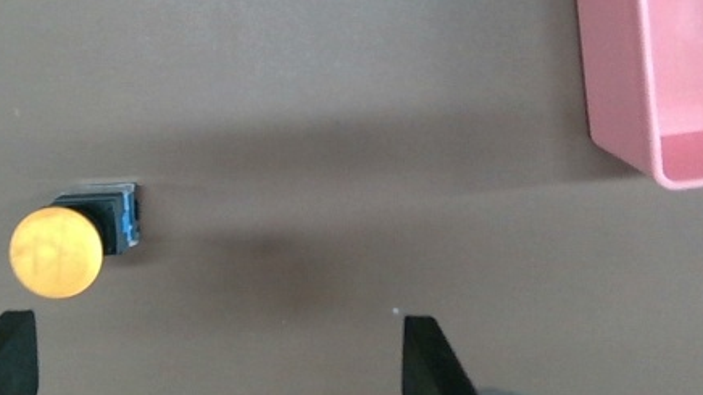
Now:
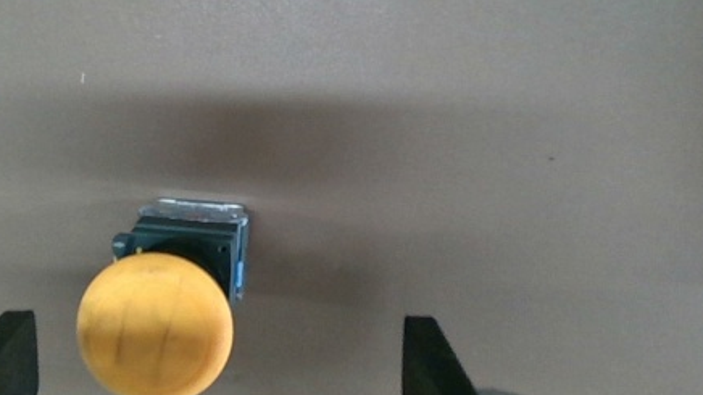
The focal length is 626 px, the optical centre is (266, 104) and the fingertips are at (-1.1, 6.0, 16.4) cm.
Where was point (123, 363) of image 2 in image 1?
[38, 273]
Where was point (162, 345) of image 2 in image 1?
[59, 259]
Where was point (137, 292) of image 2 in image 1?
[41, 229]
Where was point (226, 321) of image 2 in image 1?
[96, 242]
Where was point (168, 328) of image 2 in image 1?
[61, 248]
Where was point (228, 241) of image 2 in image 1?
[112, 202]
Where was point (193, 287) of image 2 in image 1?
[73, 223]
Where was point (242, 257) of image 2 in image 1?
[127, 213]
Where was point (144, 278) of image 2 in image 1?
[43, 221]
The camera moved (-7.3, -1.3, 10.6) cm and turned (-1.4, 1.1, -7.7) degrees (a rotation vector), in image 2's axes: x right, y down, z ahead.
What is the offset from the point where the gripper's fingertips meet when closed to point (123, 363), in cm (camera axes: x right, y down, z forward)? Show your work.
Same point in image 1: (38, 273)
Lens distortion: small
Corrected for the turn = (38, 273) rotated by (1.4, -1.1, 7.7) degrees = (6, 225)
Disparity in y = 225 - 363 = -138 px
Pixels from centre = 225 - 104 = 121 px
Depth = (focal length · move down - pixels from centre · move ahead) / disparity = (626 · (-1.3) - 121 · 10.6) / (-138) = (-813.8 - 1282.6) / (-138) = -2096.4 / (-138) = 15.2 cm
Right of the camera = (x - centre x) · depth / focal length = (123 - 266) · 15.2 / 626 = -3.5 cm
Down from the camera = (y - centre y) · depth / focal length = (363 - 104) · 15.2 / 626 = 6.3 cm
Offset = (right, down, depth) - fingertips = (-3.5, 6.3, 15.2) - (-1.1, 6.0, 16.4) = (-2.4, 0.3, -1.2) cm
Between the fingers? maybe
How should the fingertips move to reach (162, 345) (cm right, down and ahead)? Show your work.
Same point in image 1: (59, 259)
Lens distortion: small
Corrected for the turn = (59, 259) rotated by (1.4, -1.1, 7.7) degrees = (29, 214)
Disparity in x = 29 - 162 = -133 px
Pixels from centre = 29 - 266 = -237 px
Depth = (focal length · move right - pixels from centre · move ahead) / disparity = (626 · (-7.3) - (-237) · 10.6) / (-133) = (-4569.8 - (-2512.2)) / (-133) = -2057.6 / (-133) = 15.5 cm
Right of the camera = (x - centre x) · depth / focal length = (162 - 266) · 15.5 / 626 = -2.6 cm
Down from the camera = (y - centre y) · depth / focal length = (345 - 104) · 15.5 / 626 = 6.0 cm
Offset = (right, down, depth) - fingertips = (-2.6, 6.0, 15.5) - (-1.1, 6.0, 16.4) = (-1.5, 0.0, -0.9) cm
Between the fingers? yes
